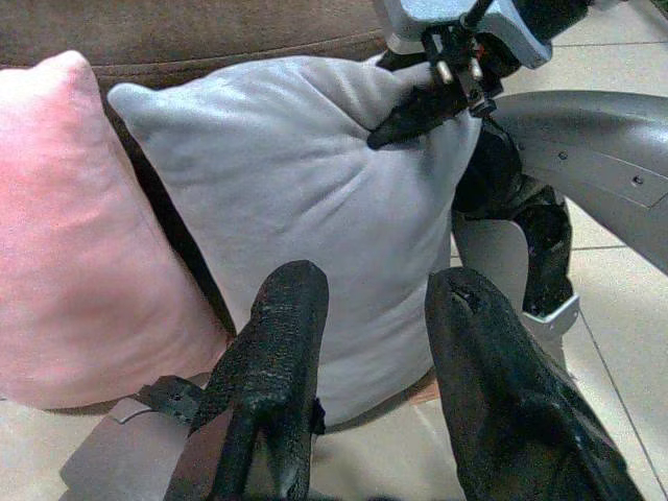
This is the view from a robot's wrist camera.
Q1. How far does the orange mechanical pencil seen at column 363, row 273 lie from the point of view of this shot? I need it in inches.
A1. I can't find the orange mechanical pencil in this picture.

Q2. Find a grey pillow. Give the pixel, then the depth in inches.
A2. column 302, row 209, 11.3 in

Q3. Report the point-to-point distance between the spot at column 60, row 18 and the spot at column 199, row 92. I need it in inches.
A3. About 5.0 in

